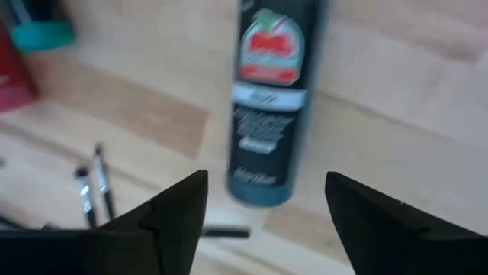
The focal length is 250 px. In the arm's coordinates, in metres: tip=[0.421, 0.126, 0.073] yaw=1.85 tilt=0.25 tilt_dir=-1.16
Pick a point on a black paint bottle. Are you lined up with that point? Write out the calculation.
Black paint bottle: pixel (271, 99)
Where the gripper would land: (278, 148)
Gap right in the picture ≈ -0.005 m
Gap up in the picture ≈ 0.029 m
Picture right, in the arm's axes = (cos(yaw), sin(yaw)) = (cos(1.85), sin(1.85)) = (-0.276, 0.961)
Picture up, in the arm's axes = (-sin(yaw), cos(yaw)) = (-0.961, -0.276)
Move = gap right × picture right + gap up × picture up = -0.005 × (-0.276, 0.961) + 0.029 × (-0.961, -0.276) = (-0.026, -0.013) m
Goal = tip + move = (0.421, 0.126) + (-0.026, -0.013) = (0.395, 0.113) m
Distance to move = √((-0.026)² + (-0.013)²) = 0.029 m
Lined up (within 0.02 m)? 0.029 ≥ 0.02, so no
